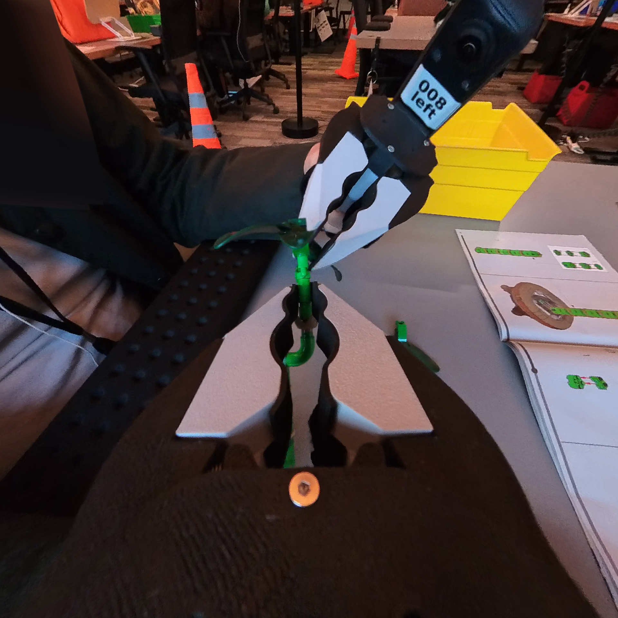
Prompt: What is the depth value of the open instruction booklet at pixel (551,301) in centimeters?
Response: Roughly 29.2 centimeters.

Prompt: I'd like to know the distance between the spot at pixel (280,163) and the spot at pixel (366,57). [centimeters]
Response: About 166.8 centimeters, straight-line.

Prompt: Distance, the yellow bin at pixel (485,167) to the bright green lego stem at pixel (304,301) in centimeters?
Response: Best guess: 35.4 centimeters.

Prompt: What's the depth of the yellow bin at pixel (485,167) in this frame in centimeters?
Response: 33.7 centimeters from the camera.

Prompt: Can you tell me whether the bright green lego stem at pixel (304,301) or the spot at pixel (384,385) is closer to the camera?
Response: Closer: the spot at pixel (384,385)

